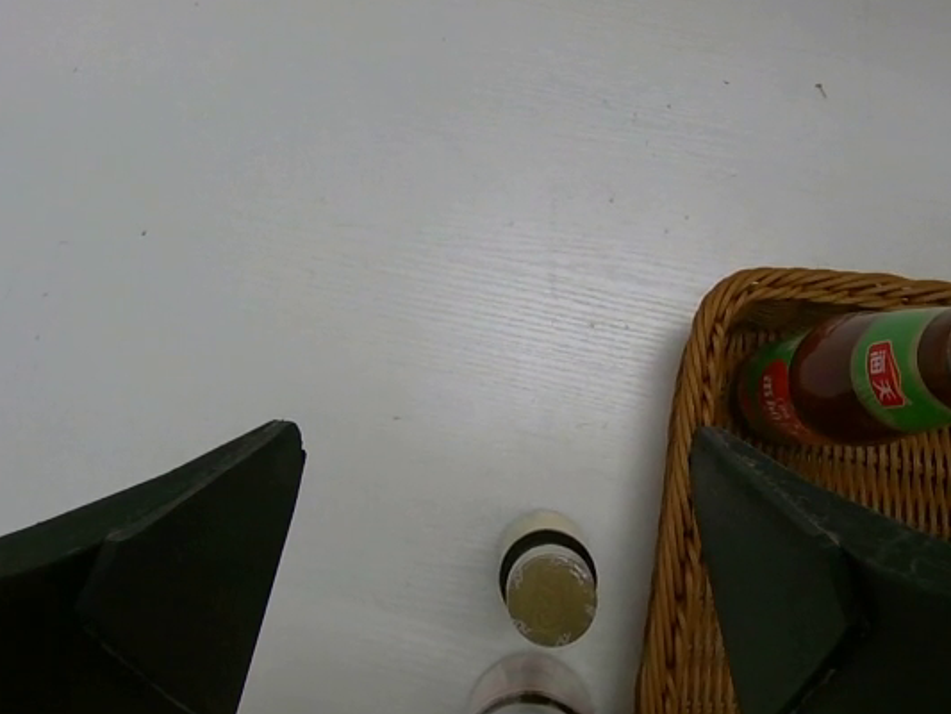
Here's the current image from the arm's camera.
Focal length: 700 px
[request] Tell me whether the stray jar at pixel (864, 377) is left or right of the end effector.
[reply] right
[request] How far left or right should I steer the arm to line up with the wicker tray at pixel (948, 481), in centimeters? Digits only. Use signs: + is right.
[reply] 22.7
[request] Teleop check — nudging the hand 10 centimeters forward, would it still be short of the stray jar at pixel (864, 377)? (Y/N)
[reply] N.
